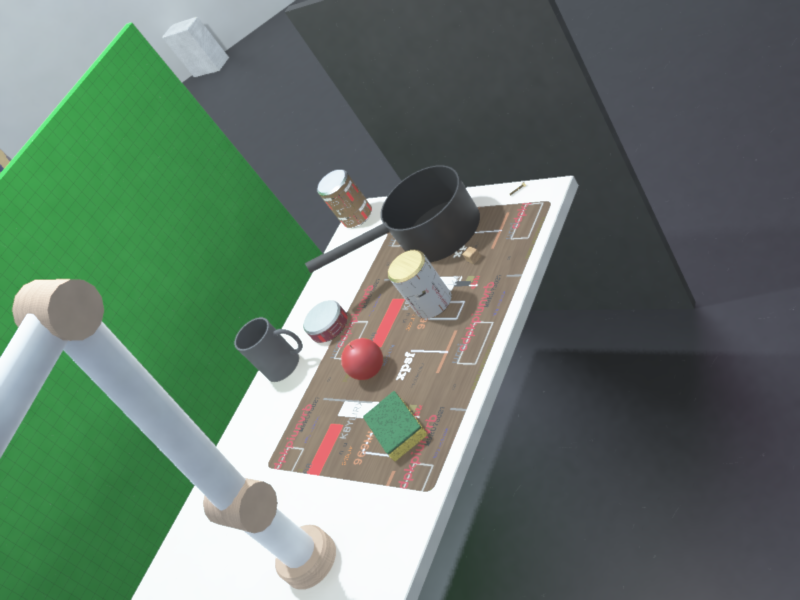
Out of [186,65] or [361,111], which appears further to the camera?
[186,65]

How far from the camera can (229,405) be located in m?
2.025

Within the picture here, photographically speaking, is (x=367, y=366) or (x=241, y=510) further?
(x=367, y=366)

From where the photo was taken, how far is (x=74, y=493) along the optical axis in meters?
1.720

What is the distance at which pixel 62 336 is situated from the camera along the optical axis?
1030 millimetres

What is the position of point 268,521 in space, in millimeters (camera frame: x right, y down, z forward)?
(-185, 312, 1276)

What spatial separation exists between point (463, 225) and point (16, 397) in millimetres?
914

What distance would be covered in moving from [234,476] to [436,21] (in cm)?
96.7

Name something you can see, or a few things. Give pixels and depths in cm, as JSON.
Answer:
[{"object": "can", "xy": [325, 321], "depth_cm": 171.8}]

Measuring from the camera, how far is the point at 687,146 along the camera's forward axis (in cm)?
250.9

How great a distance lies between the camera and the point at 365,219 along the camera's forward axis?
1.930m

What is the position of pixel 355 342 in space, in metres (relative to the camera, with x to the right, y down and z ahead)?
(-0.078, 0.074, 1.580)

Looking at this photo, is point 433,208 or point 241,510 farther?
point 433,208

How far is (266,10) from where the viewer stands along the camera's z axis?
4.788m

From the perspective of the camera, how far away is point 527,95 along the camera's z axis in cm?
179.8

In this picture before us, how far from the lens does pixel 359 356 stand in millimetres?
1558

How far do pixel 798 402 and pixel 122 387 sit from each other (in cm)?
136.8

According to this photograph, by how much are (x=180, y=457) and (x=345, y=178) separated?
848 mm
